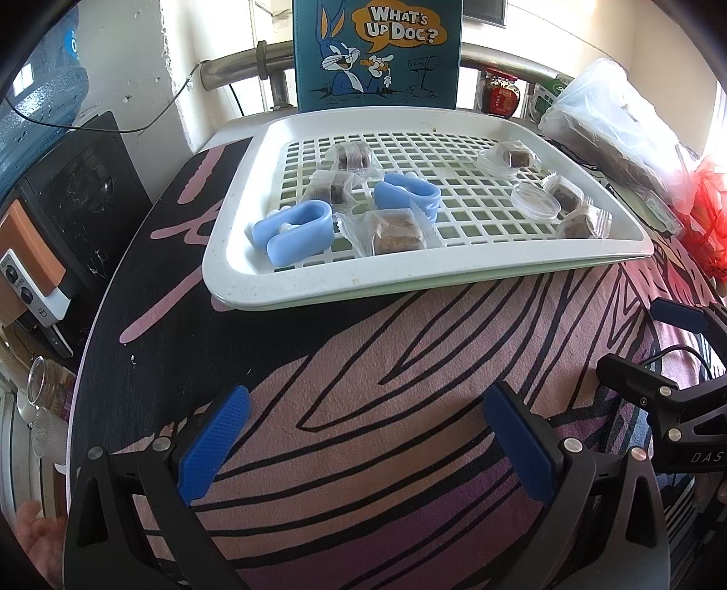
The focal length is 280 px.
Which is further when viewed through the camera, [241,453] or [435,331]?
[435,331]

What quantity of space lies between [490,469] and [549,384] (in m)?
0.05

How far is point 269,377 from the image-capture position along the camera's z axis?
0.12 m

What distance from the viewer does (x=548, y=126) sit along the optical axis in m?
0.32

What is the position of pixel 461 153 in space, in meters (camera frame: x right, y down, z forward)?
(0.093, -0.145, 0.229)

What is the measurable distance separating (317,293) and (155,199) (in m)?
0.42

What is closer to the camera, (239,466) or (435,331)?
(239,466)

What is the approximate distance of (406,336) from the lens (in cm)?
12.7

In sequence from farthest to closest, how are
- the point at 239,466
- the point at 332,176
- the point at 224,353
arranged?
the point at 332,176
the point at 224,353
the point at 239,466

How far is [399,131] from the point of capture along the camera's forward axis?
0.849ft

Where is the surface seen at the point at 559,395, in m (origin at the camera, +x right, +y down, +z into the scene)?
(0.093, 0.044, 0.105)

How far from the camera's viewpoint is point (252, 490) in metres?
0.09

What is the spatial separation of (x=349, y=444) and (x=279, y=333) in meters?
0.06

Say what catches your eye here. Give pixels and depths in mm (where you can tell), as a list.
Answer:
- white slotted tray (317, 282): 99 mm
- clear round lid (535, 202)

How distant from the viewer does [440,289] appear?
0.14 meters

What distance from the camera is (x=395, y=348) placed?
0.407 feet

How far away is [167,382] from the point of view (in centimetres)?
10.9

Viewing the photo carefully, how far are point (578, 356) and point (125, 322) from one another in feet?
0.88
